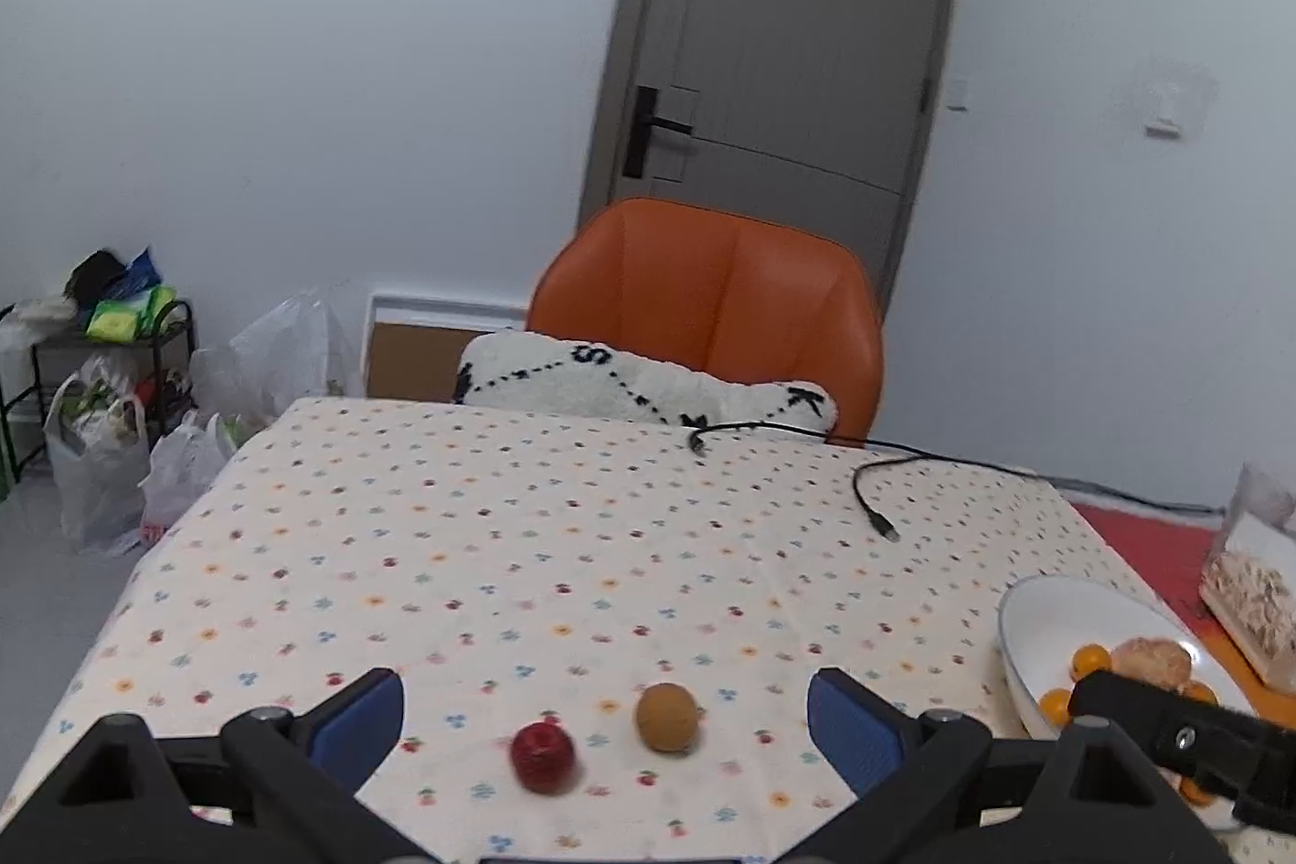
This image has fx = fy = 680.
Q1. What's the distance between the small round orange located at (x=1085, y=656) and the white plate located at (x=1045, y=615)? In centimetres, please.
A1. Somewhere around 3.6 centimetres.

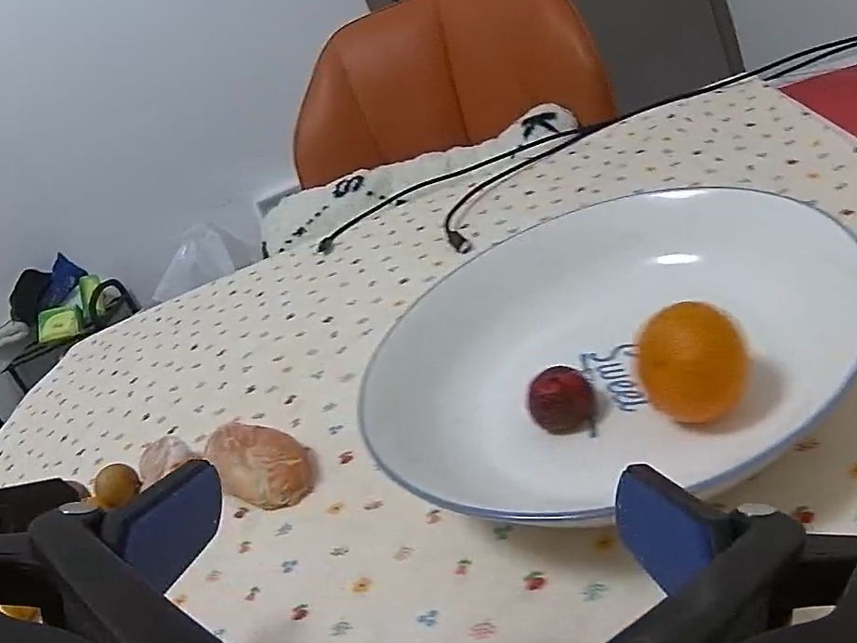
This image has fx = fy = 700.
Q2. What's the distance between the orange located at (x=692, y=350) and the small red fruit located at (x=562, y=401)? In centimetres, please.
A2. Somewhere around 5.6 centimetres.

